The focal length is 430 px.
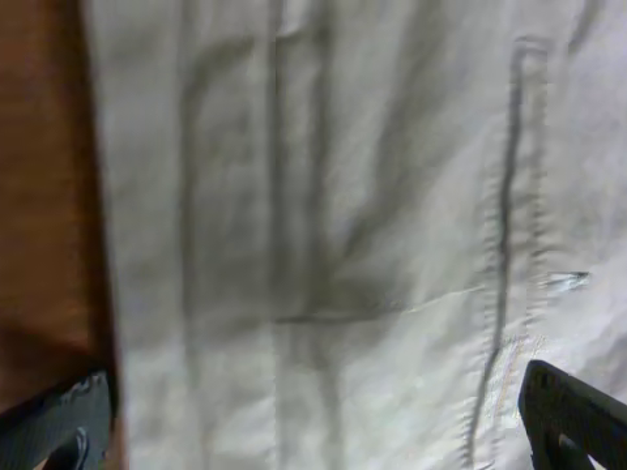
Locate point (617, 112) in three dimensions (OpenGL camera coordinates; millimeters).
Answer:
(128, 51, -175)

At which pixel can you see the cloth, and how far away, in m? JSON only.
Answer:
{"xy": [396, 196], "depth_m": 0.127}

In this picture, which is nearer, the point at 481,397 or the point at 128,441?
the point at 128,441

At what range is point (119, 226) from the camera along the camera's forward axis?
9.7cm

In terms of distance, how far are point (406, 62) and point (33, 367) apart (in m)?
0.125

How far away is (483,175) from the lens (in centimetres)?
14.5

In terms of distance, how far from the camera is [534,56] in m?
0.148

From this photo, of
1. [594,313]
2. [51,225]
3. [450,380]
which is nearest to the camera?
[51,225]

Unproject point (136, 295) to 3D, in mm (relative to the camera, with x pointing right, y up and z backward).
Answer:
(-42, -14, -101)

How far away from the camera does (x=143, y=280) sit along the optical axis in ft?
0.332

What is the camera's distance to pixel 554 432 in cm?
8.2

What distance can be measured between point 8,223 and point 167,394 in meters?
0.053

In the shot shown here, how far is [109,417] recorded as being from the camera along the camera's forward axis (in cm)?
9.6

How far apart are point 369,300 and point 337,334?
14 mm

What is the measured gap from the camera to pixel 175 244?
0.104 meters

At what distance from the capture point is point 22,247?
91 millimetres

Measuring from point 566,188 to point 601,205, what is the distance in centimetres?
2.7

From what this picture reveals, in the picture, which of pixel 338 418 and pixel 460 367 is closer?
pixel 338 418
